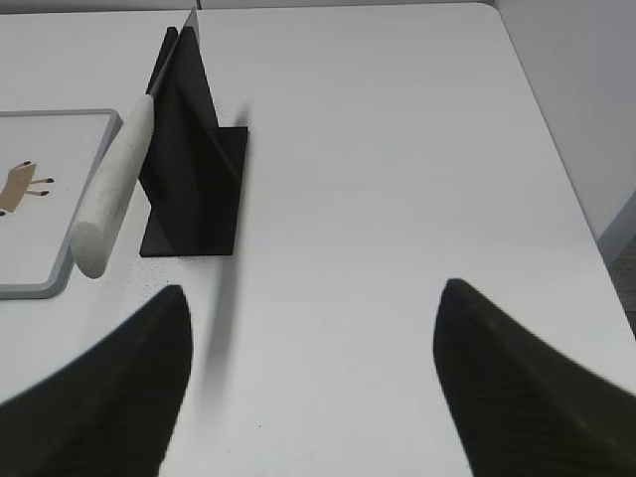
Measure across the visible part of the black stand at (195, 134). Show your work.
True span ≈ 17.1 cm
Edge pixels: (181, 256), (203, 67)
Span in the image = √((203 - 181)² + (256 - 67)²) = 190 px
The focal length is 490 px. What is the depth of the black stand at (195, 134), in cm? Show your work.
Distance = focal length × true span / span in the image = 490 × 17.1 / 190 = 44.1 cm
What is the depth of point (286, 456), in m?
0.32
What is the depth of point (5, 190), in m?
0.46
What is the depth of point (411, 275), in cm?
39.8
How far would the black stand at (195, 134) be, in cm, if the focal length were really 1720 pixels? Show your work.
Distance = focal length × true span / span in the image = 1720 × 17.1 / 190 = 154.8 cm
